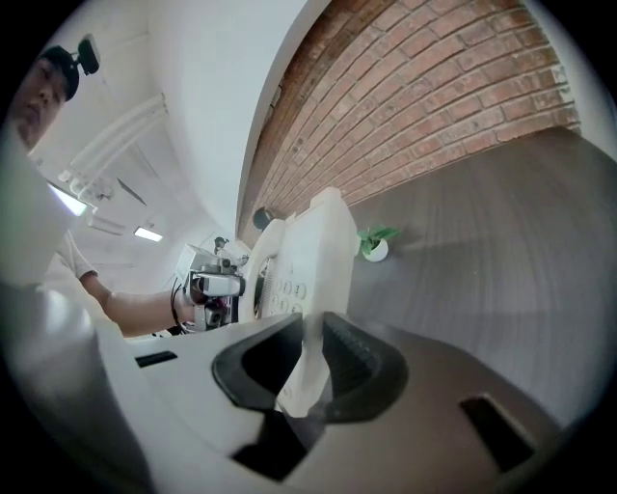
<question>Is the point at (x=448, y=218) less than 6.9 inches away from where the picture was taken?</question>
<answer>Nope</answer>
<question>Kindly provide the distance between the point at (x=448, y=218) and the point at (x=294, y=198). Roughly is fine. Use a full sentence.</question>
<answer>The 3D distance between the point at (x=448, y=218) and the point at (x=294, y=198) comes to 39 inches.</answer>
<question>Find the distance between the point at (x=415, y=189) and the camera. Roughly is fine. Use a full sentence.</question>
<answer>The range from the camera to the point at (x=415, y=189) is 17 inches.</answer>
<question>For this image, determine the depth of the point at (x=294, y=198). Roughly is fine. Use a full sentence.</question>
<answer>The estimated depth of the point at (x=294, y=198) from the camera is 43 inches.</answer>
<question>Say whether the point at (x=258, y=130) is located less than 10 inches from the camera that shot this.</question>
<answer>Nope</answer>
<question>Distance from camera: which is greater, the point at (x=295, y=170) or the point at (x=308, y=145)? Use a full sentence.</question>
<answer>Measured from the camera, the farther of the point at (x=295, y=170) and the point at (x=308, y=145) is the point at (x=295, y=170).</answer>
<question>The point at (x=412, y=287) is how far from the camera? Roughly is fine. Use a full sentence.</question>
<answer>The depth of the point at (x=412, y=287) is 9 inches.</answer>
